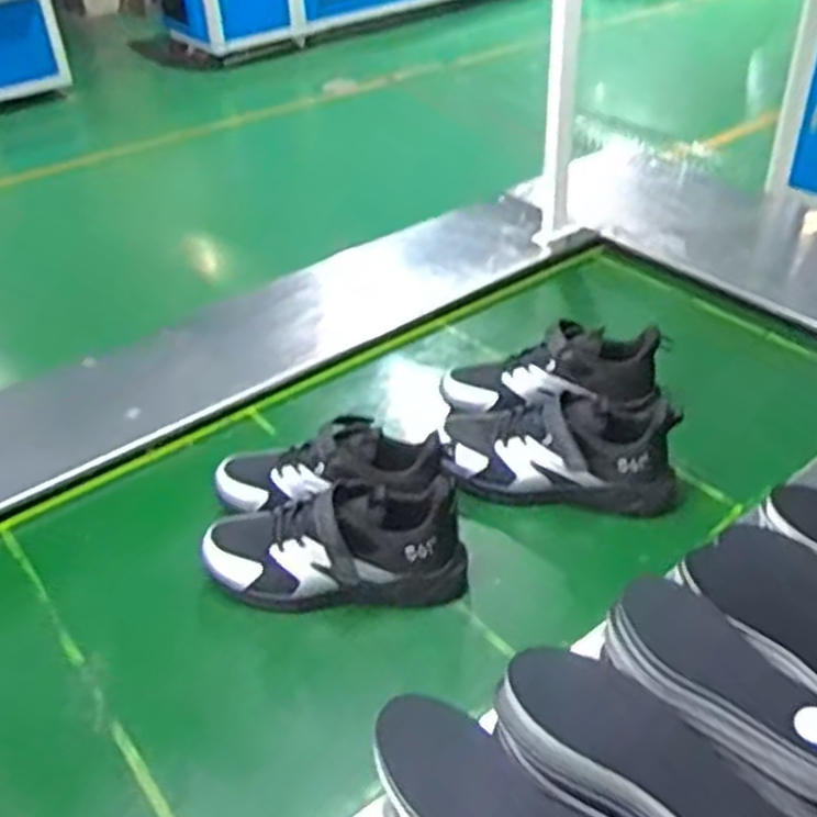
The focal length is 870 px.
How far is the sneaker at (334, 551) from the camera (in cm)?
88.2
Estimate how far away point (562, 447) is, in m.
0.927
